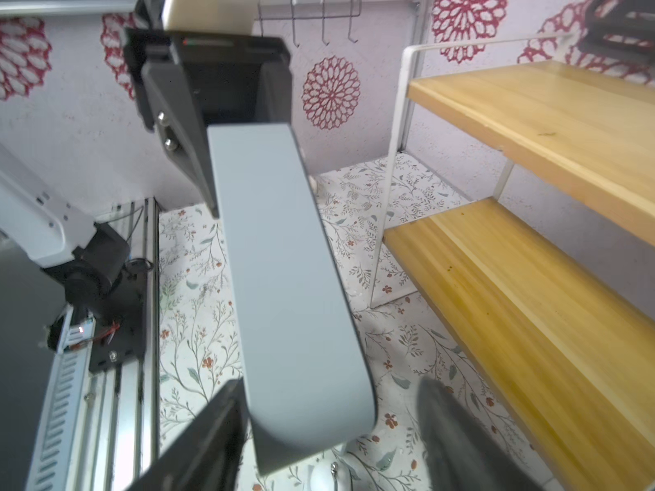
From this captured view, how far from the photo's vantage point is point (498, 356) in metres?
0.256

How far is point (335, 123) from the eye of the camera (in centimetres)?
78.7

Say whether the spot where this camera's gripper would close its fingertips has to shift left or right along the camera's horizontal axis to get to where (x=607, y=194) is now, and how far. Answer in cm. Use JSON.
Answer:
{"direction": "right", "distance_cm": 13.8}

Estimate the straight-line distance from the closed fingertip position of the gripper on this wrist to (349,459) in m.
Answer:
0.312

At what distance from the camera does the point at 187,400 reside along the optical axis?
386 millimetres

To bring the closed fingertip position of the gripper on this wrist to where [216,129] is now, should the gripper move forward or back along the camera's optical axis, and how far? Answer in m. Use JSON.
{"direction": "forward", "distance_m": 0.034}

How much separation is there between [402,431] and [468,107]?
357 mm

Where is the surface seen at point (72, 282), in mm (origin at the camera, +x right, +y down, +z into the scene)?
(-339, 45, 371)

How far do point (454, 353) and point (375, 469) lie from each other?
19.3cm

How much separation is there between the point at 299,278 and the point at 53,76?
27.40 inches

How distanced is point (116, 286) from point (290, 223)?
17.55 inches

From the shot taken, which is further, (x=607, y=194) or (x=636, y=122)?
(x=636, y=122)

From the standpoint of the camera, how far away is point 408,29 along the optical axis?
2.302 feet

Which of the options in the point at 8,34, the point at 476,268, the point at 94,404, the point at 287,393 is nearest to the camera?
the point at 287,393

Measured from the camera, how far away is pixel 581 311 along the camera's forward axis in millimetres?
286

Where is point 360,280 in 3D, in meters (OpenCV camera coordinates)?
(0.063, 0.061, 0.524)

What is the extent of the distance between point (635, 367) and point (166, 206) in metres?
0.881

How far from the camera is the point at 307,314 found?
0.100 m

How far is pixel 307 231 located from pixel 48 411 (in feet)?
1.632

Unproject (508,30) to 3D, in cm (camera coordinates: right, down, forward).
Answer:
(36.0, -39.8, 53.1)

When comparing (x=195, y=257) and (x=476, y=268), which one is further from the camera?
(x=195, y=257)

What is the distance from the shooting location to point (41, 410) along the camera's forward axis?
37.9 cm

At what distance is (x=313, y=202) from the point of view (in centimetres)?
12.4

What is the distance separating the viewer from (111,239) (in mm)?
415

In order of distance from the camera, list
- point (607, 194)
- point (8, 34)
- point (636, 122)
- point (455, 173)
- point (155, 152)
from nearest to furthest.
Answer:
point (607, 194) < point (636, 122) < point (8, 34) < point (155, 152) < point (455, 173)

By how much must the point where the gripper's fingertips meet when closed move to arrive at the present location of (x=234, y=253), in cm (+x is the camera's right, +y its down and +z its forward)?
(-3.8, -4.6, 0.8)

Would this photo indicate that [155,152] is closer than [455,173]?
Yes
